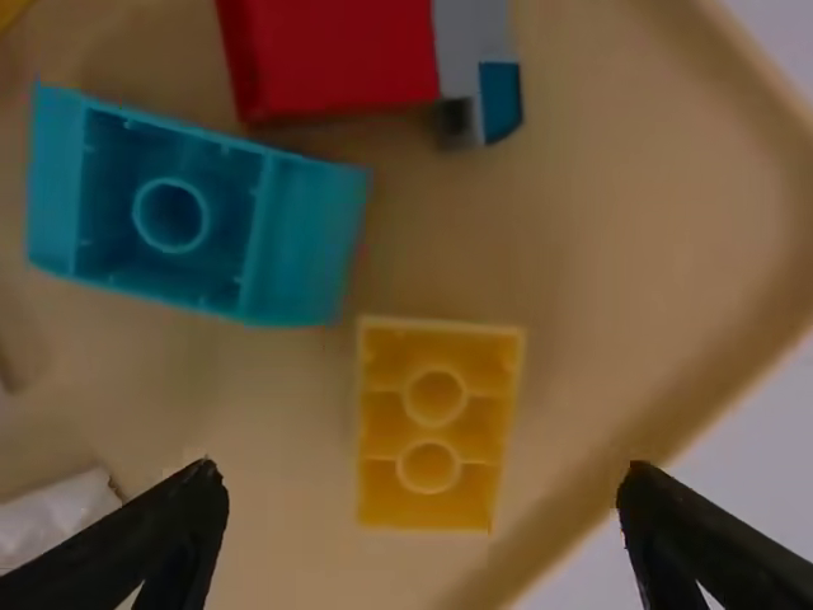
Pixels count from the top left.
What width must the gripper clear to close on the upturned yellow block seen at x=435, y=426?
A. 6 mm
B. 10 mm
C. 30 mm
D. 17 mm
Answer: C.
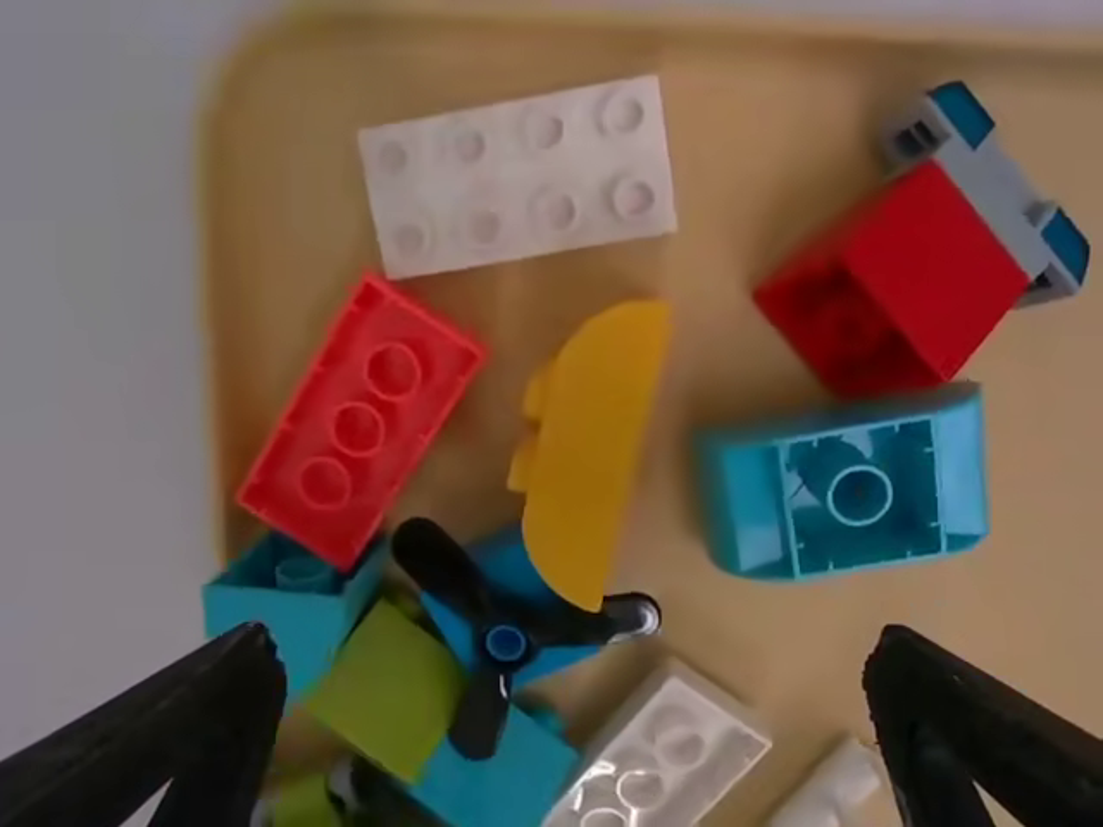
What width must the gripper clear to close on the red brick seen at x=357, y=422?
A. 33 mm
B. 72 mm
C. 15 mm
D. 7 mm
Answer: A.
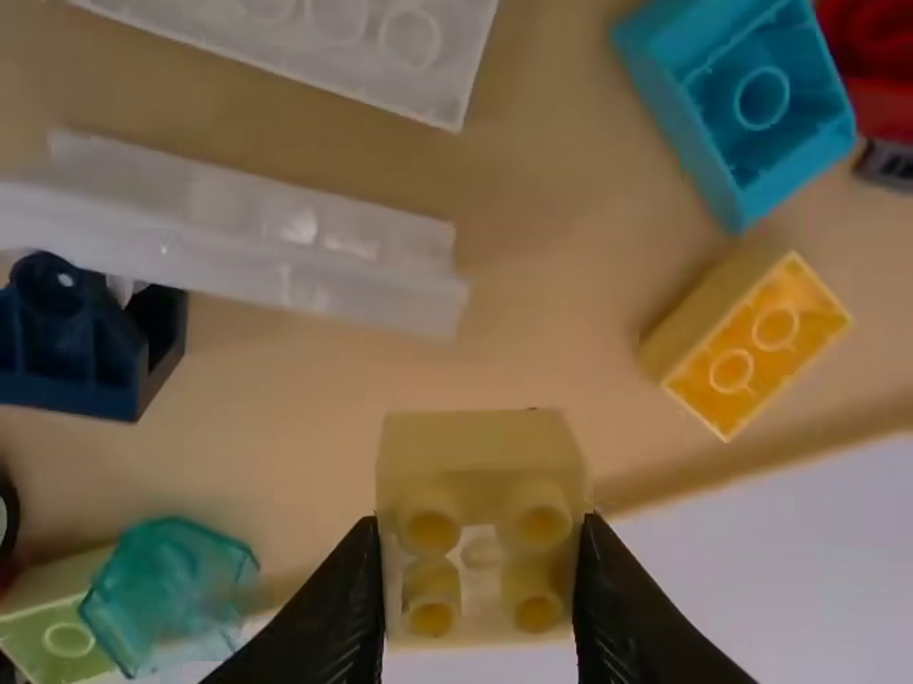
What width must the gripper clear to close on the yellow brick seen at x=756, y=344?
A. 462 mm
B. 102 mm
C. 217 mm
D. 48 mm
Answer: D.
